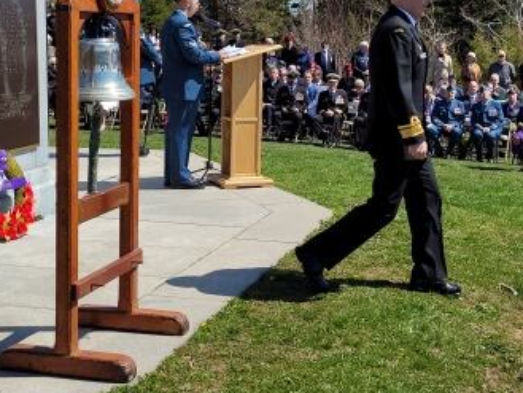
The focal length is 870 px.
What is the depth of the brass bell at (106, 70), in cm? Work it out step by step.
Edges: (107, 37), (107, 102)
Actual size ≈ 33.1 cm
Size in the image = 102 - 37 = 65 px
Depth = focal length × actual size / size in the image = 870 × 33.1 / 65 = 443.0 cm
